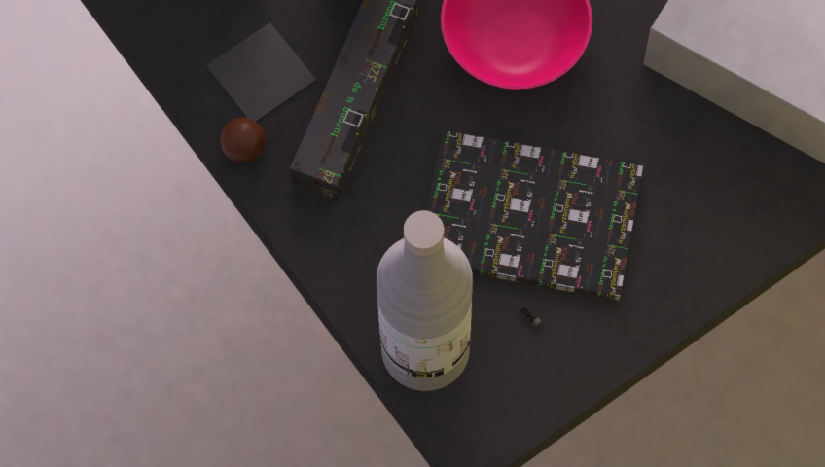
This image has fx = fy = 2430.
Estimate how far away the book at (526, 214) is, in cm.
212.0
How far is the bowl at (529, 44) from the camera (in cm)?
215.2
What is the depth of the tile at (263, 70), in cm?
220.9
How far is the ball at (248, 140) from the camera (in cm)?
210.6
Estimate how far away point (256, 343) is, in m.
2.73
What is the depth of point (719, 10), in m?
2.11
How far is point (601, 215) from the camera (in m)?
2.12
